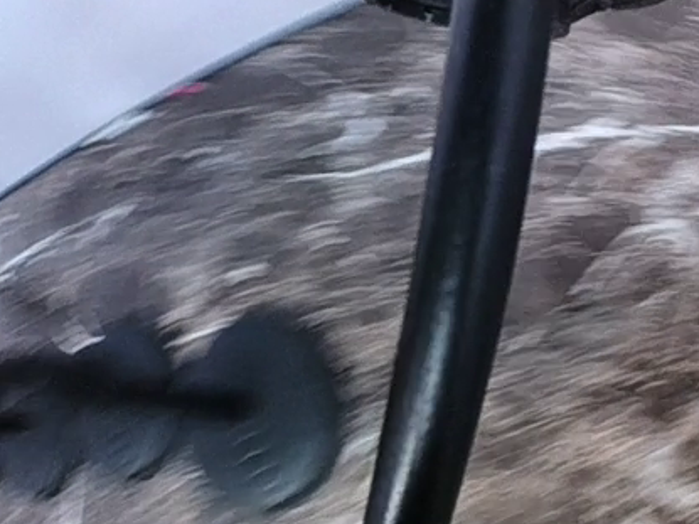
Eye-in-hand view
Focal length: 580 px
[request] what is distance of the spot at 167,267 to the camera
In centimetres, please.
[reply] 38.4 cm
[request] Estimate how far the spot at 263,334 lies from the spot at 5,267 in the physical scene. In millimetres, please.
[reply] 367 mm
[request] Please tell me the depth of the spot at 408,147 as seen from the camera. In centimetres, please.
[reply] 31.8 cm
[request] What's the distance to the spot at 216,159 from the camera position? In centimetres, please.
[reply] 39.3 cm
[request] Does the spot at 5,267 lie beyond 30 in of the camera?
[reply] no
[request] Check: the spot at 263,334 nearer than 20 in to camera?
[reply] yes
